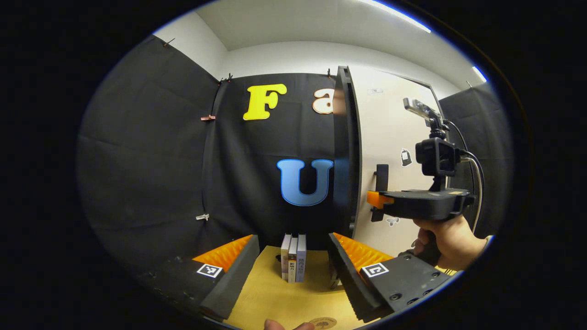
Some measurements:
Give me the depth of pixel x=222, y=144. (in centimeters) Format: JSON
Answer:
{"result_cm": 84.0}
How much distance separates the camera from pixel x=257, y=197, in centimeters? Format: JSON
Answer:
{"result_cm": 85.1}
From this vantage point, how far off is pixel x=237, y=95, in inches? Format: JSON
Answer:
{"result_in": 34.4}
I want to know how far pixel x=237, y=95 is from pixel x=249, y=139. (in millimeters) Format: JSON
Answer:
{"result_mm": 400}
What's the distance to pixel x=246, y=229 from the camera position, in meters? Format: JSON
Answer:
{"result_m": 0.864}
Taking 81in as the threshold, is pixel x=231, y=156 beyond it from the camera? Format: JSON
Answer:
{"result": false}
